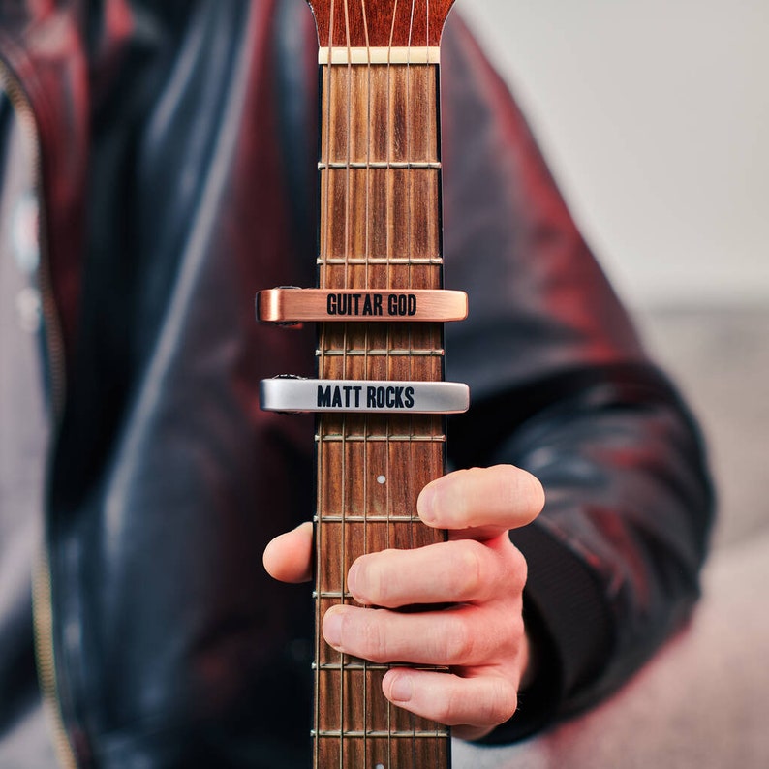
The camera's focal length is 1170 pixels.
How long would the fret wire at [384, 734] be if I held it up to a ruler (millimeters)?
46 mm end to end.

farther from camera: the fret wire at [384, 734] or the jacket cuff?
The jacket cuff, I'd say.

